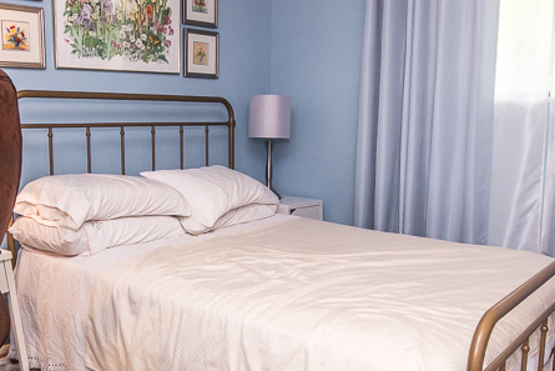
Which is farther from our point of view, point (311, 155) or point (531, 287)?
point (311, 155)

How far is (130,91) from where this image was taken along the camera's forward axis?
348 centimetres

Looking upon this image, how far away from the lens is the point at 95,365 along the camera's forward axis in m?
2.38

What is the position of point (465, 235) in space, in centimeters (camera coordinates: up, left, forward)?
(-29, -107, 349)

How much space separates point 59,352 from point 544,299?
194 centimetres

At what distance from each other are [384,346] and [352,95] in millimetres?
2619

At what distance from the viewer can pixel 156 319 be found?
214 cm

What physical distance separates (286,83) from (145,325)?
2.59 metres

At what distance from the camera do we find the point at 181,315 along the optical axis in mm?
2062

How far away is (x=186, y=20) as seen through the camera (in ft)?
12.3

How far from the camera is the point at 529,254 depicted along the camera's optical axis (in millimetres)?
2728

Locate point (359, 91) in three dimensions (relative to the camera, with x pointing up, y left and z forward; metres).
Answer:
(0.60, -0.53, 3.94)

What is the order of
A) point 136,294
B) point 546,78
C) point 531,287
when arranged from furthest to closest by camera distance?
point 546,78
point 136,294
point 531,287

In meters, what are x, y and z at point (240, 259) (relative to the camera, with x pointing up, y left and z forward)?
(-0.31, 0.16, 2.53)

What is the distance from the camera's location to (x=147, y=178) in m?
3.21

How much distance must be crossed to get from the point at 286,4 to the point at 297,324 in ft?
9.92

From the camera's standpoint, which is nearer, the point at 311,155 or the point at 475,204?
the point at 475,204

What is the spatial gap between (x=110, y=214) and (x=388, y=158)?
1.82 m

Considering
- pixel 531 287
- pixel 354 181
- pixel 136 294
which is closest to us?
pixel 531 287

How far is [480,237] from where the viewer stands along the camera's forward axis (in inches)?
137

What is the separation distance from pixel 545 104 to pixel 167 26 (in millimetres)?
2185

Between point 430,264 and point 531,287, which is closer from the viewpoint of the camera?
point 531,287

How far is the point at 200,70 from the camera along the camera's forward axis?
3884mm
